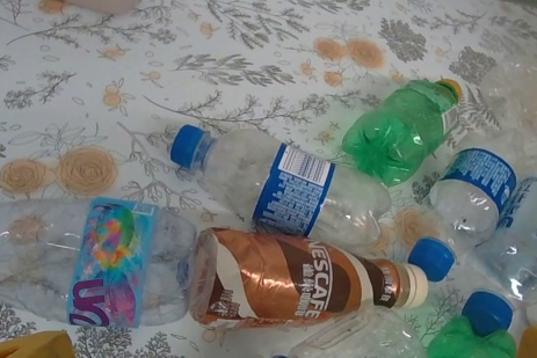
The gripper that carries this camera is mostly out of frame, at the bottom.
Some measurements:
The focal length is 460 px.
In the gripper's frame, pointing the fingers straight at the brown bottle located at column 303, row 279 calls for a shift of 0.007 m right and 0.096 m down.
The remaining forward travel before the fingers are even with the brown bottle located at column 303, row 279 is 0.150 m.
